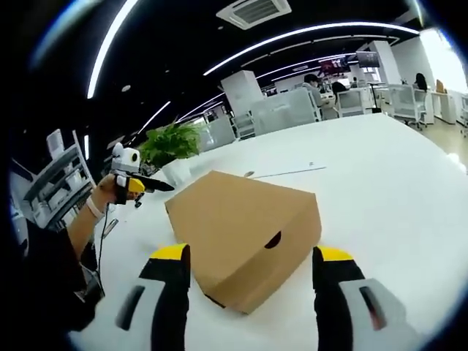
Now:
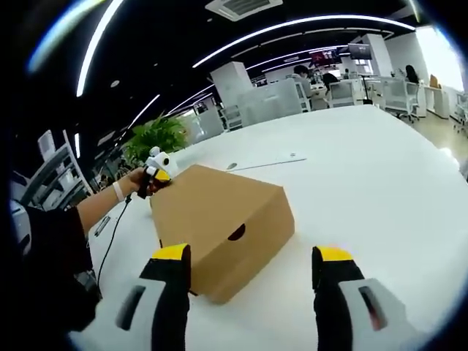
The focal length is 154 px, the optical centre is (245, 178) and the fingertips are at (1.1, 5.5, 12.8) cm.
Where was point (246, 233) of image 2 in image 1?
[281, 240]
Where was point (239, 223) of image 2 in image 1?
[275, 231]
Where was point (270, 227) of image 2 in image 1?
[302, 234]
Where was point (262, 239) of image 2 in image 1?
[294, 247]
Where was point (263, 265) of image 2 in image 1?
[289, 274]
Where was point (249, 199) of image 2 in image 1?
[282, 207]
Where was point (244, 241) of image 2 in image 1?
[279, 249]
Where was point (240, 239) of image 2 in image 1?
[276, 247]
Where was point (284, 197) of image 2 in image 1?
[315, 204]
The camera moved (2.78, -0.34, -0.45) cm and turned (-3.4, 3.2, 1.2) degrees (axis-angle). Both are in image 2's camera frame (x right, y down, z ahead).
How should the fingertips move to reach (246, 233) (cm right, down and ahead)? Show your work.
Match in image 1: (281, 240)
Lens distortion: too large to triangulate
Depth by eye ≈ 15.0 cm
Right of the camera = (x - centre x) * depth / focal length = (246 - 245) * 15.0 / 154 = 0.1 cm
Down from the camera = (y - centre y) * depth / focal length = (233 - 178) * 15.0 / 154 = 5.4 cm
From the fingertips = (right, down, depth) - fingertips = (0.1, 5.4, 15.0) - (1.1, 5.5, 12.8) = (-1.0, -0.1, 2.2) cm
Between the fingers? no
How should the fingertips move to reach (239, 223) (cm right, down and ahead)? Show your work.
Match in image 1: (275, 231)
Lens distortion: small
Without the rotation = (275, 231) rotated by (3.4, -3.2, -1.2) degrees = (267, 220)
Parallax in x = 267 - 239 = 28 px
Pixels from centre = 267 - 245 = 22 px
Depth = (focal length * move right - pixels from centre * move ahead) / parallax = (154 * 2.78 - 22 * (-0.45)) / 28 = (428.12 - (-9.9)) / 28 = 438.02 / 28 = 15.6 cm
Right of the camera = (x - centre x) * depth / focal length = (239 - 245) * 15.6 / 154 = -0.6 cm
Down from the camera = (y - centre y) * depth / focal length = (223 - 178) * 15.6 / 154 = 4.6 cm
From the fingertips = (right, down, depth) - fingertips = (-0.6, 4.6, 15.6) - (1.1, 5.5, 12.8) = (-1.7, -0.9, 2.8) cm
Between the fingers? no
